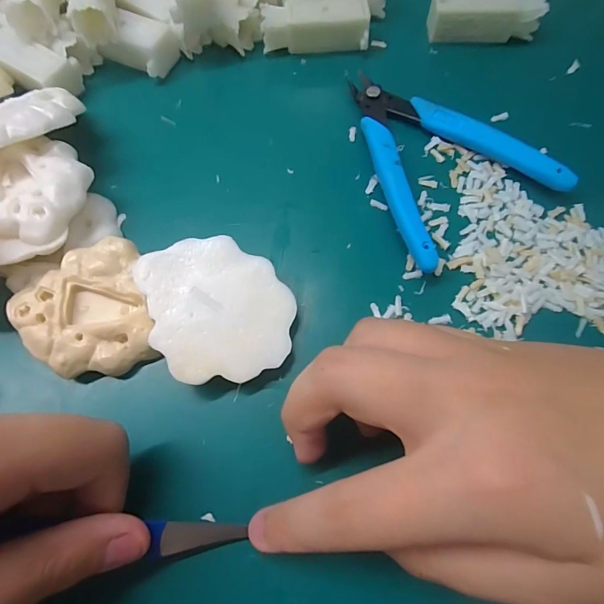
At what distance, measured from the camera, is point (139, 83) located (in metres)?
0.229

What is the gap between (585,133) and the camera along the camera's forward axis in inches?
8.17

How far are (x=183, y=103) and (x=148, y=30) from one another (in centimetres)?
4.0

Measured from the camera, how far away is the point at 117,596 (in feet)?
0.455

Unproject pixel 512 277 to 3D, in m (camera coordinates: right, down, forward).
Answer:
(0.096, -0.011, 0.174)

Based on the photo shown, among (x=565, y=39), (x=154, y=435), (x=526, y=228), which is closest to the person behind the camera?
(x=154, y=435)

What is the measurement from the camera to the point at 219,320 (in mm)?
163

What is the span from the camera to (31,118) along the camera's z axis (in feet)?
0.574

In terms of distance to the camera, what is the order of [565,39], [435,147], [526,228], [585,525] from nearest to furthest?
[585,525] → [526,228] → [435,147] → [565,39]

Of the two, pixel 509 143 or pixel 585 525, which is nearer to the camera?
pixel 585 525

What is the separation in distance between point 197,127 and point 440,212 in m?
0.139

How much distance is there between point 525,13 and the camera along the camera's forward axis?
0.217m

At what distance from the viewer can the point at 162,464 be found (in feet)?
0.518

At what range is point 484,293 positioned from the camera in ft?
0.571

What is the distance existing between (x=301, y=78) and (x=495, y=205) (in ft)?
0.435

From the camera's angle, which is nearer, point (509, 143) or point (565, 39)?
point (509, 143)

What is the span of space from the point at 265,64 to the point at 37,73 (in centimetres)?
12.0

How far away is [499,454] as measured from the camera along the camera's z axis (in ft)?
0.318

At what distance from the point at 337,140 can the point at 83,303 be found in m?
0.149

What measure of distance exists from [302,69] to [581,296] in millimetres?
194

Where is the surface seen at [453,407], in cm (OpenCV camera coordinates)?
(4.2, 2.9, 10.7)

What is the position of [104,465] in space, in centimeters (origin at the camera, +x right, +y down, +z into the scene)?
(-6.4, 5.3, 12.8)
